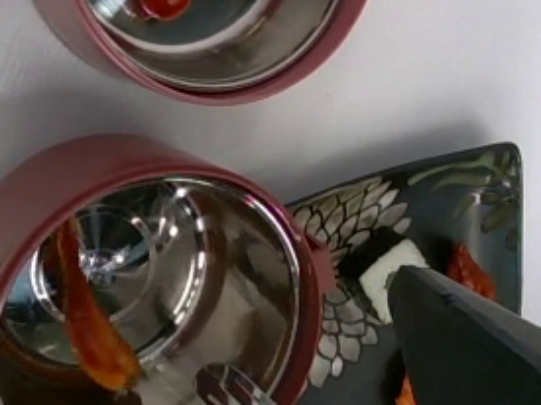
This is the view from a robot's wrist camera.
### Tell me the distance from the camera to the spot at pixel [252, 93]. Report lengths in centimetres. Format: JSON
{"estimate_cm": 32.9}

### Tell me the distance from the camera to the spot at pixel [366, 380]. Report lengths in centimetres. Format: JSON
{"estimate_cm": 47.8}

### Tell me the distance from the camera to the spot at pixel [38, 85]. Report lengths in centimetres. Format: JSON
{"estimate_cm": 33.9}

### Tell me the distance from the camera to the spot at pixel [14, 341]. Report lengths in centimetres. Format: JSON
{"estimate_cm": 33.9}

